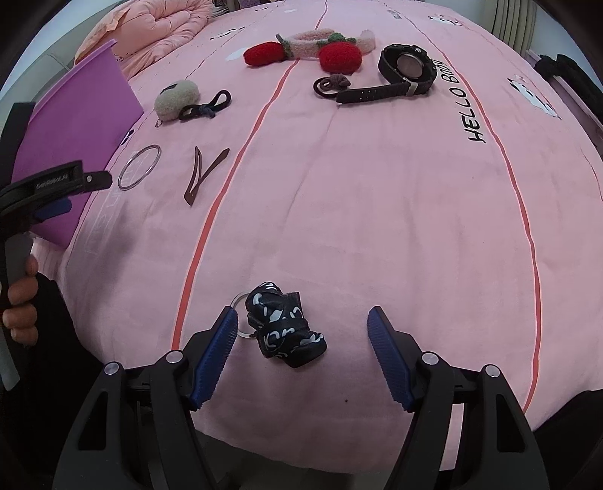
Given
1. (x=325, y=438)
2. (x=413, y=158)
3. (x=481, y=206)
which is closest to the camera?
(x=325, y=438)

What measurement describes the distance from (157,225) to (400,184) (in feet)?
0.646

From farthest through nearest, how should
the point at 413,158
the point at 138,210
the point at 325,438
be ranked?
the point at 138,210 → the point at 413,158 → the point at 325,438

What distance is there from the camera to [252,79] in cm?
24.0

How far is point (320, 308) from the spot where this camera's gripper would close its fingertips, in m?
0.012

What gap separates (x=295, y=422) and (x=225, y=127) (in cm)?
25.7

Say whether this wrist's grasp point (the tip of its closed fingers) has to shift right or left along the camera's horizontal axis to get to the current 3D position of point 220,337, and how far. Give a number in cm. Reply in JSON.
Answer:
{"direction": "left", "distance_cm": 3.7}

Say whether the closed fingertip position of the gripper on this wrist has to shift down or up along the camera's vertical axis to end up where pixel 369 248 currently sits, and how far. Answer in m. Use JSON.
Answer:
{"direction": "up", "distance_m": 0.042}

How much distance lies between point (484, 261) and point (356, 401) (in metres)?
0.117

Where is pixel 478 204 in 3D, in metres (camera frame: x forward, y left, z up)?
(0.131, -0.128, 0.039)

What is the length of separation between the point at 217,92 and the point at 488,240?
35.0cm

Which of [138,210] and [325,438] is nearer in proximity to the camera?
[325,438]

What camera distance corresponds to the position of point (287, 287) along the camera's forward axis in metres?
0.135

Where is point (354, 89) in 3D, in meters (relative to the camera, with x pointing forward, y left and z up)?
(0.174, -0.048, 0.158)

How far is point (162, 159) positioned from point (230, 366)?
226 millimetres

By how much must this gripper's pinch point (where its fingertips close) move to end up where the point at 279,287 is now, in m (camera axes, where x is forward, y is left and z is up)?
(0.006, 0.015, 0.019)

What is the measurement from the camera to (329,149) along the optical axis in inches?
6.56

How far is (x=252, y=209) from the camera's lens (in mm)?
157

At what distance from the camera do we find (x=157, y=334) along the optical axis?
0.136 metres

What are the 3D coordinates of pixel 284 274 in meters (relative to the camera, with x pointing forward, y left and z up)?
(0.138, 0.011, -0.010)

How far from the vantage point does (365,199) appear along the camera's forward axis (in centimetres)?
14.6

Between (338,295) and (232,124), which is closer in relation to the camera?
(338,295)

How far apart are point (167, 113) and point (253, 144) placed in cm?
16.2

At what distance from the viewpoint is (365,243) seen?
0.136 m

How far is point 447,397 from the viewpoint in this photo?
0.172 feet

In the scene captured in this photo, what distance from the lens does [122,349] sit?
5.45 inches
